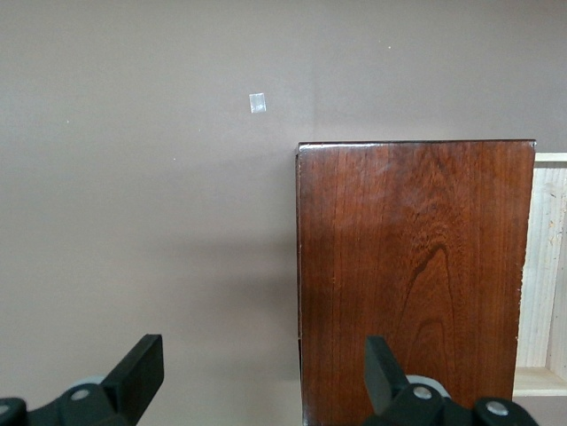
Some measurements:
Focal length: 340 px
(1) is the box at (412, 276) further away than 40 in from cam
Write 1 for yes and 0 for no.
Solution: 0
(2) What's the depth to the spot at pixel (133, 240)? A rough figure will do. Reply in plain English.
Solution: Along the camera's viewing axis, the spot at pixel (133, 240) is 23 in out.
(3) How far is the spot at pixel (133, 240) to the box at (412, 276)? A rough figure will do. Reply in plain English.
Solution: The distance from the spot at pixel (133, 240) to the box at (412, 276) is 18 in.
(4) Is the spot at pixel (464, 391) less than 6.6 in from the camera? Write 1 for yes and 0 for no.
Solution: 0
